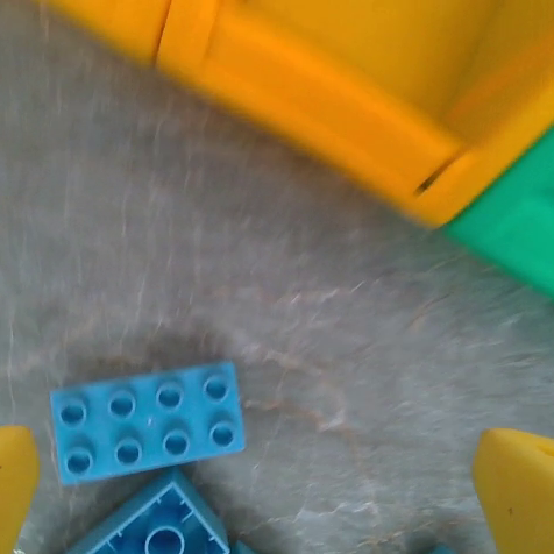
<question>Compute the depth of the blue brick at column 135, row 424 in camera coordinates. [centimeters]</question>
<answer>16 cm</answer>
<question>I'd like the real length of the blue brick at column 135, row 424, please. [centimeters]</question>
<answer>6 cm</answer>
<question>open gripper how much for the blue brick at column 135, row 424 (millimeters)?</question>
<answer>31 mm</answer>
